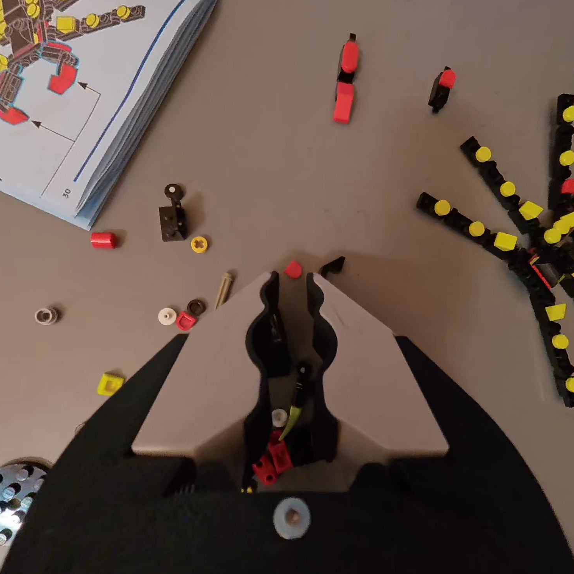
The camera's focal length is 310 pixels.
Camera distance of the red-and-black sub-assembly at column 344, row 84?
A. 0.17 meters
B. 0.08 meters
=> A.
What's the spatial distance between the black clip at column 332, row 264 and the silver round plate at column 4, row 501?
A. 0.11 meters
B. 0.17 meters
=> B.
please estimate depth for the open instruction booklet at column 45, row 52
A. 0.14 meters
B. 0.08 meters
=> A.
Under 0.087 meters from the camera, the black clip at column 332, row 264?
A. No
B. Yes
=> A.
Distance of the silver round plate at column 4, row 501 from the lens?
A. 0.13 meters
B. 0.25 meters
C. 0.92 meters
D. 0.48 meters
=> A.
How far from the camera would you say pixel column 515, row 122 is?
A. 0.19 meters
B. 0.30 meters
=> A.
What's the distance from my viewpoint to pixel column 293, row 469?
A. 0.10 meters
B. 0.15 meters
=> B.
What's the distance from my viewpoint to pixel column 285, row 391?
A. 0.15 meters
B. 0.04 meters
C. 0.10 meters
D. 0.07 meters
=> A.
